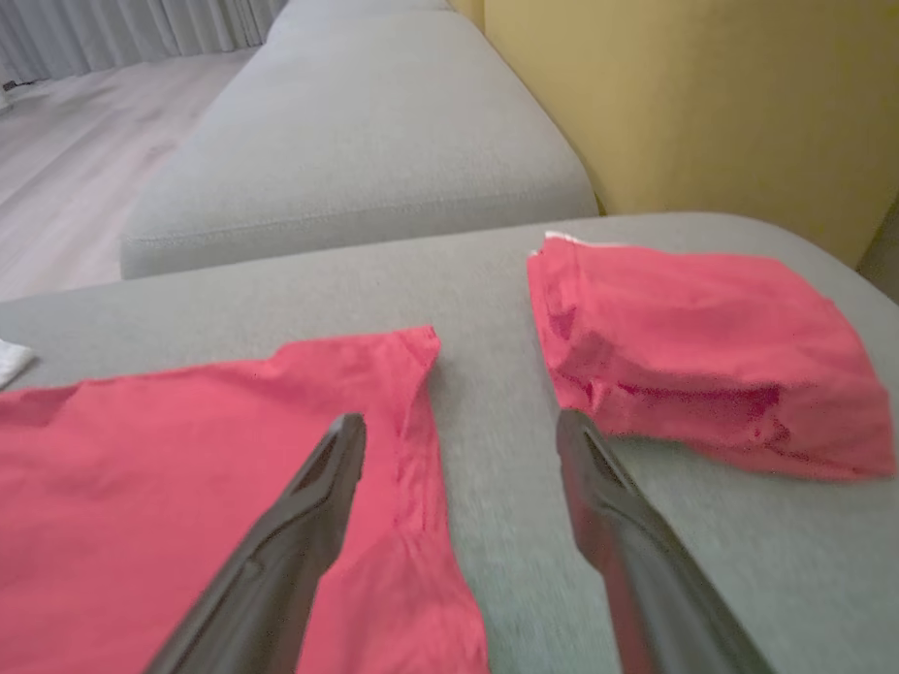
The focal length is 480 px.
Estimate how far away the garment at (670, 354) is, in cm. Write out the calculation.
Real span ≈ 13.6 cm
Endpoints: (540, 339), (877, 378)
Span in pixels = sqrt((877 - 540)^2 + (378 - 339)^2) = 339 px
Depth = focal length * real span / span in pixels = 480 * 13.6 / 339 = 19.3 cm
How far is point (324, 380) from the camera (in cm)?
22.9
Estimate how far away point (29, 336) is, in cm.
31.5
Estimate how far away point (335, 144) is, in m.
0.553
